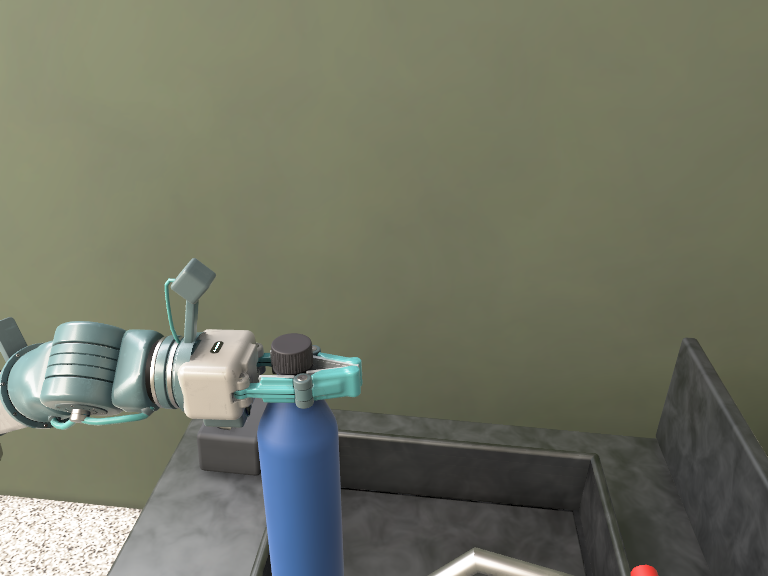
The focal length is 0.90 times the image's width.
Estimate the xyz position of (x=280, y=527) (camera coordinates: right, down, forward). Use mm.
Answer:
(-94, 218, 631)

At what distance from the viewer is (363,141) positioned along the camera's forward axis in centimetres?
171.5

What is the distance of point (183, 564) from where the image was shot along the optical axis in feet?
3.700

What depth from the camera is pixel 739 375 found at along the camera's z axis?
6.285 feet

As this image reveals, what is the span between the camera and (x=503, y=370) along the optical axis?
1978 millimetres

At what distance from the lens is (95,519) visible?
7.575 ft

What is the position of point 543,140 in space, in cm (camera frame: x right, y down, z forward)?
(38.5, -35.6, 167.4)

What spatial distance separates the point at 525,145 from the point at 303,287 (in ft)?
2.302

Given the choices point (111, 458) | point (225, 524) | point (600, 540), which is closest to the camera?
point (600, 540)

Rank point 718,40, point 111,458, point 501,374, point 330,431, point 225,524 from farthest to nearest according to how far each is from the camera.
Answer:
point 111,458, point 501,374, point 718,40, point 225,524, point 330,431

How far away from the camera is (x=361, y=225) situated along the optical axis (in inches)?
71.52

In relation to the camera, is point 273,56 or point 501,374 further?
point 501,374

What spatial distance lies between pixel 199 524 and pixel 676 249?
4.292ft

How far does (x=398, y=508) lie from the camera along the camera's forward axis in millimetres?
1238

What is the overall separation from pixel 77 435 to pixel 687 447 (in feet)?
5.985

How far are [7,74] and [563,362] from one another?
1632 mm

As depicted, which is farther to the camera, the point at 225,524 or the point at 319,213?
the point at 319,213

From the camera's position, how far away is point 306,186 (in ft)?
5.846

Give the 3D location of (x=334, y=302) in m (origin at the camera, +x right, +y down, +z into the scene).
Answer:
(-0.138, 0.040, 1.928)

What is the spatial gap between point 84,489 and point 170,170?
47.77 inches

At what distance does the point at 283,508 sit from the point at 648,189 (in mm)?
1386

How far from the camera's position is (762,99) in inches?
62.49

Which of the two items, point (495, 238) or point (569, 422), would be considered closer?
point (495, 238)
